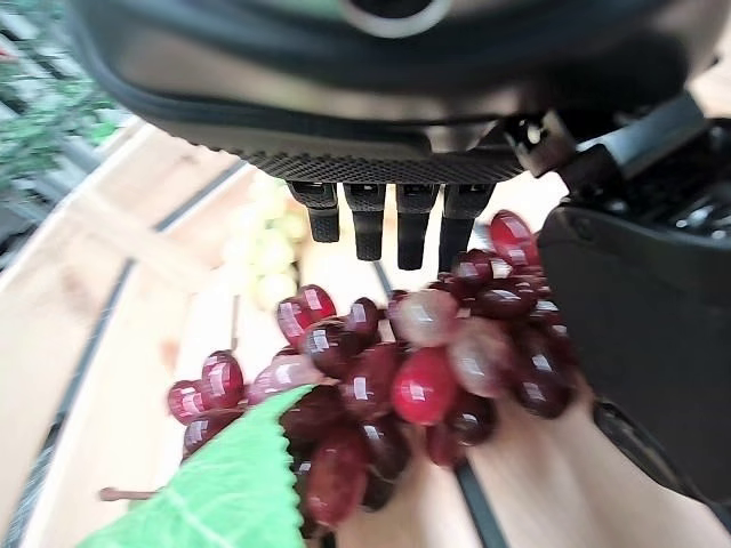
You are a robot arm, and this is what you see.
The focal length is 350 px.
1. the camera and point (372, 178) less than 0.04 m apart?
No.
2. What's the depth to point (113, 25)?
Estimated at 4.3 cm.
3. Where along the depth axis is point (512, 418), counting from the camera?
It's about 13.6 cm away.
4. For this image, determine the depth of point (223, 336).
Approximately 28.5 cm.
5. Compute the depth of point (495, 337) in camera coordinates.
I'd estimate 12.7 cm.
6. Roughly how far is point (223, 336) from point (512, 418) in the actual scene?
They're about 23.6 cm apart.
